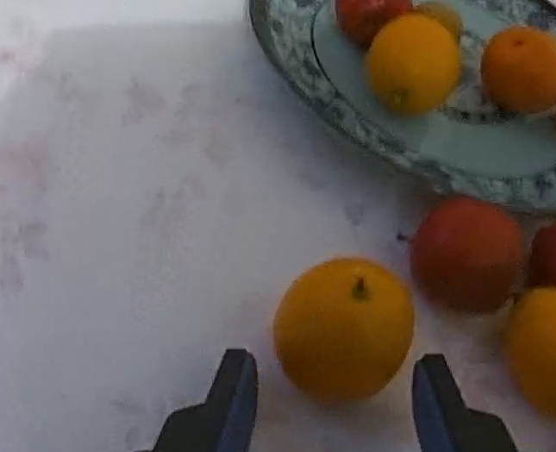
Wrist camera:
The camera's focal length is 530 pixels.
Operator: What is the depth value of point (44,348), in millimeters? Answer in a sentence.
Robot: Along the camera's viewing axis, point (44,348) is 124 mm out.
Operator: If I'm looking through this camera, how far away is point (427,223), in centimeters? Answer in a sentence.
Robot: The camera is separated from point (427,223) by 13.8 cm.
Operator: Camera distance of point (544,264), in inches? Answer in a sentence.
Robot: The camera is separated from point (544,264) by 5.5 in.
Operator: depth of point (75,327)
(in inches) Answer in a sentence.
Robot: Seen from the camera, point (75,327) lies at a depth of 5.1 in.
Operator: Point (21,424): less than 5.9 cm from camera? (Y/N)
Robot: N
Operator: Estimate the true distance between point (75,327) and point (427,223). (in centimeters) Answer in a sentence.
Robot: Taking depth into account, point (75,327) and point (427,223) are 9.8 cm apart.
